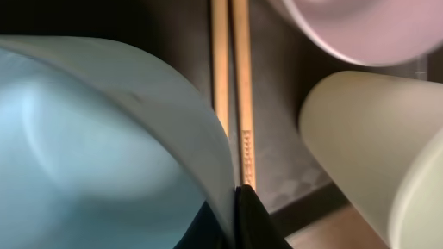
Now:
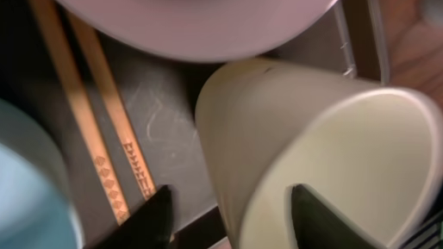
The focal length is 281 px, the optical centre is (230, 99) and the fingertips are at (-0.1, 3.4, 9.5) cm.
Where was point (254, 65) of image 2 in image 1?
[369, 74]
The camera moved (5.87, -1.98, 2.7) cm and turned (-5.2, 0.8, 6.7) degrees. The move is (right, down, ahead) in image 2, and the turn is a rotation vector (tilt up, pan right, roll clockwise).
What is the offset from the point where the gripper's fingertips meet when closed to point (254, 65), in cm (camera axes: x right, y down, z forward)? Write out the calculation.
In image 1: (369, 74)
Lens distortion: small
Without the rotation = (369, 74) rotated by (5.2, -0.8, -6.7) degrees = (361, 32)
Disparity in x = 361 - 254 = 107 px
Pixels from centre = 361 - 230 = 131 px
Depth = (focal length * move right - pixels from centre * move ahead) / disparity = (281 * 5.87 - 131 * 2.7) / 107 = (1649.47 - 353.7) / 107 = 1295.77 / 107 = 12.1 cm
Right of the camera = (x - centre x) * depth / focal length = (254 - 230) * 12.1 / 281 = 1.0 cm
Down from the camera = (y - centre y) * depth / focal length = (65 - 99) * 12.1 / 281 = -1.5 cm
Offset = (right, down, depth) - fingertips = (1.0, -1.5, 12.1) - (-0.1, 3.4, 9.5) = (1.1, -4.9, 2.6) cm
Between the fingers? no
